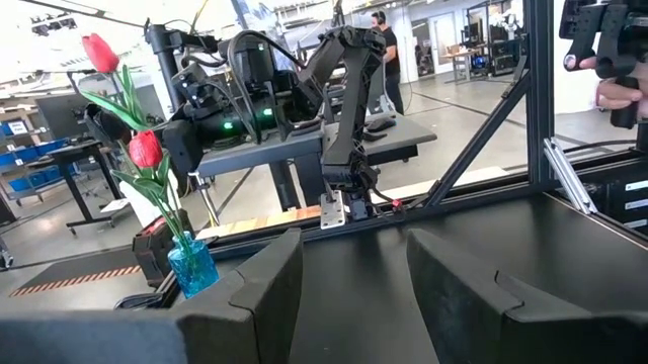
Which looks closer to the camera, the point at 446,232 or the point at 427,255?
the point at 427,255

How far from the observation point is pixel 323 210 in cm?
73.0

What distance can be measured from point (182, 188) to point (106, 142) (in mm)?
3350

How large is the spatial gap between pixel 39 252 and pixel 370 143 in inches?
153.61

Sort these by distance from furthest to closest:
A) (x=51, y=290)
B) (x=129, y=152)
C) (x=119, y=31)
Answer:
1. (x=119, y=31)
2. (x=51, y=290)
3. (x=129, y=152)

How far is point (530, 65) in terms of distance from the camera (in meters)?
0.558

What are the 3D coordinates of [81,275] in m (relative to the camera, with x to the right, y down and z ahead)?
(-2.012, 0.743, 2.660)

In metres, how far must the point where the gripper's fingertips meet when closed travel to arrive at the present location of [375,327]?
0.342

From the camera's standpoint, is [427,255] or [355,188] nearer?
[427,255]

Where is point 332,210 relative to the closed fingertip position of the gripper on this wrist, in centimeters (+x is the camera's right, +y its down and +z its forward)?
(0.2, 3.7, 61.0)

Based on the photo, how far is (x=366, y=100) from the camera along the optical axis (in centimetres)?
63.0

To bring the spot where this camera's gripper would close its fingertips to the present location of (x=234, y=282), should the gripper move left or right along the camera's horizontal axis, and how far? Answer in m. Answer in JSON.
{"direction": "left", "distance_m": 0.029}

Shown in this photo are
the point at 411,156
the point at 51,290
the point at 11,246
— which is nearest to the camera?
the point at 411,156

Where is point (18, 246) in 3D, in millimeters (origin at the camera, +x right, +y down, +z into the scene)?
(-3435, 683, 3620)

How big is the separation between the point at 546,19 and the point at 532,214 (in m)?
0.325

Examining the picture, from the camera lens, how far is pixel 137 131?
39.1 cm

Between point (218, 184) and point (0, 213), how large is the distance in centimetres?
264.8

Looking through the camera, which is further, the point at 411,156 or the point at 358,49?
the point at 411,156

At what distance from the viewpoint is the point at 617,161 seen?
65.5cm

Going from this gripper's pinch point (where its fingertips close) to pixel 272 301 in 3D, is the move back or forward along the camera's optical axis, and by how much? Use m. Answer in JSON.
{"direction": "back", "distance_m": 0.041}

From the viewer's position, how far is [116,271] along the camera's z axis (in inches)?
101.77

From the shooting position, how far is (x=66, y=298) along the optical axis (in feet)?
7.762

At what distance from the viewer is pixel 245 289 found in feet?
0.211

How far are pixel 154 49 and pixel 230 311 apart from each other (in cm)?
110.5

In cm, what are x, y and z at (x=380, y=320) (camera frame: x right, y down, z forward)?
(6.8, 17.3, 41.8)

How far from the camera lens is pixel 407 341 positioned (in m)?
0.378

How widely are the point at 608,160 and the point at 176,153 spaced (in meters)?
0.788
